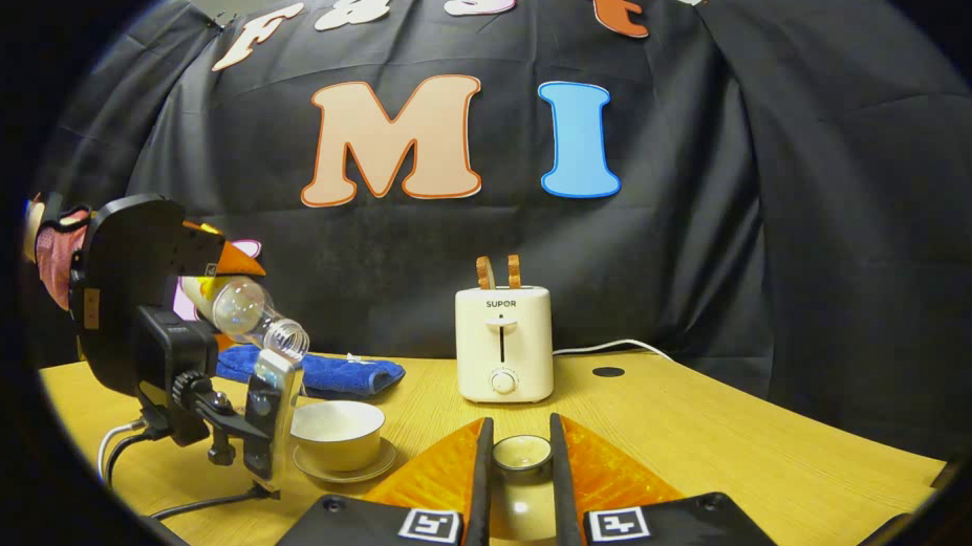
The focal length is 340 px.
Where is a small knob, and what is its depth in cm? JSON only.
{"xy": [504, 381], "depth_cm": 43.5}
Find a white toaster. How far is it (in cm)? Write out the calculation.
Pixel: (504, 317)
Opposite edges: (456, 346), (552, 343)
Apparent size = √((552 − 456)² + (346 − 343)²) = 96 px
Real size ≈ 13.5 cm
Distance = focal length × real size ÷ apparent size = 340 × 13.5 ÷ 96 = 47.8 cm
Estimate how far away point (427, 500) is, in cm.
7.5
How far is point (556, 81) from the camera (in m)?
0.72
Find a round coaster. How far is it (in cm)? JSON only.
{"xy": [337, 476], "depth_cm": 20.6}
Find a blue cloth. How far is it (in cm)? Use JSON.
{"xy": [337, 379], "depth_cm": 41.7}
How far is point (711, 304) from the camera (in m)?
0.76
